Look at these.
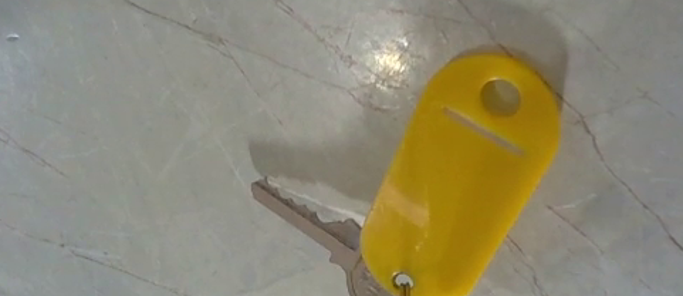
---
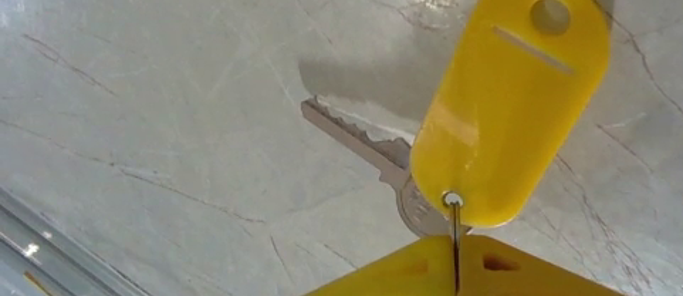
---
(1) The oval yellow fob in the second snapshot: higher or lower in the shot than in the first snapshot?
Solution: Higher
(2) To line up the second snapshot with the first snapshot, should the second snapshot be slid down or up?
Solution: Down
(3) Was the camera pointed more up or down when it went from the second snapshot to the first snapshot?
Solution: Up
